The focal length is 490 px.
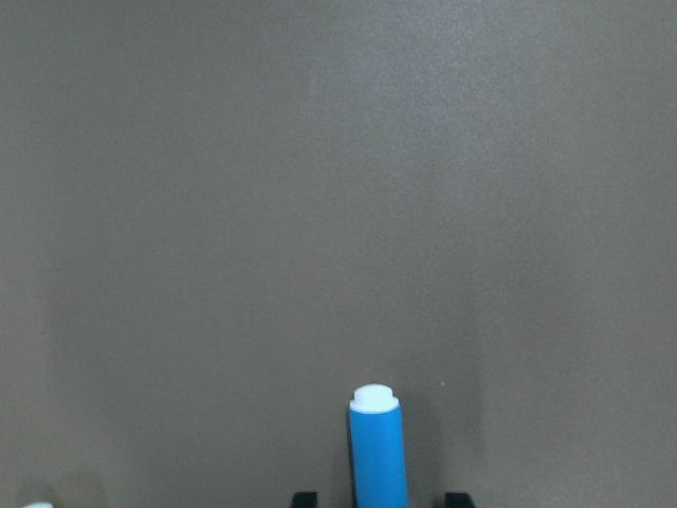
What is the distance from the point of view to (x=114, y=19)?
0.17 m

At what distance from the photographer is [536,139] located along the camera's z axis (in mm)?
163

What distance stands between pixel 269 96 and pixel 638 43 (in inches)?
4.99

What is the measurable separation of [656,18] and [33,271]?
0.23m

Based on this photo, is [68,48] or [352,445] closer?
[352,445]

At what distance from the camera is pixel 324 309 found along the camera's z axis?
161 millimetres

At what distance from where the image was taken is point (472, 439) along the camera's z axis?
157mm

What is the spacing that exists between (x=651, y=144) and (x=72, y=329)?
0.665ft

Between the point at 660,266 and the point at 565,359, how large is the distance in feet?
0.14

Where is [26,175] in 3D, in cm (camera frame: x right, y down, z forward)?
(-10.7, -2.7, 16.8)

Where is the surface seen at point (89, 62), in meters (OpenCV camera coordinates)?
(-0.087, -0.066, 0.170)

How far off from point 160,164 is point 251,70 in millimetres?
45

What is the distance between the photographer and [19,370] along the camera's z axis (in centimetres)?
16.2

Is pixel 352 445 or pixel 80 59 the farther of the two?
pixel 80 59

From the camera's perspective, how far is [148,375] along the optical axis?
6.33 inches

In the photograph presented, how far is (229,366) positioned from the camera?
16.0 cm

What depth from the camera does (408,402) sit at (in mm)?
158

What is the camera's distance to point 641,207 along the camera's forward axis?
0.527 ft

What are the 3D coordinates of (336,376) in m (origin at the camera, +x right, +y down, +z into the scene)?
(-0.001, 0.040, 0.159)

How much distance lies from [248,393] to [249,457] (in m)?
0.02
